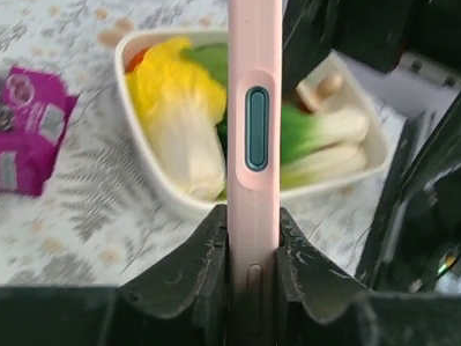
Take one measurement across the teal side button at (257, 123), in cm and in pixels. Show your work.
Real size ≈ 1.9 cm
Opposite edges: (257, 87), (257, 170)
Size in pixels = 170 - 87 = 83 px
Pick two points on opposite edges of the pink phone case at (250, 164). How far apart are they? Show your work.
Real size ≈ 1.2 cm
Opposite edges: (228, 164), (279, 164)
Size in pixels = 279 - 228 = 51 px
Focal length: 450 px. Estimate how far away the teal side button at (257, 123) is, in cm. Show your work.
Distance from the camera = focal length * real size / size in pixels = 450 * 1.9 / 83 = 10.3 cm
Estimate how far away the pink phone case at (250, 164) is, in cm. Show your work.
Distance from the camera = focal length * real size / size in pixels = 450 * 1.2 / 51 = 10.6 cm
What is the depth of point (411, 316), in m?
0.03
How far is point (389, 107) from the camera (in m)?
0.89
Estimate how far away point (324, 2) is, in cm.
22.8
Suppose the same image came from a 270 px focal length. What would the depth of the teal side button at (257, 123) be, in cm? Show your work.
Distance from the camera = focal length * real size / size in pixels = 270 * 1.9 / 83 = 6.2 cm
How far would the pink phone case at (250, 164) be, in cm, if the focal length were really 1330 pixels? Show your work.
Distance from the camera = focal length * real size / size in pixels = 1330 * 1.2 / 51 = 31.3 cm
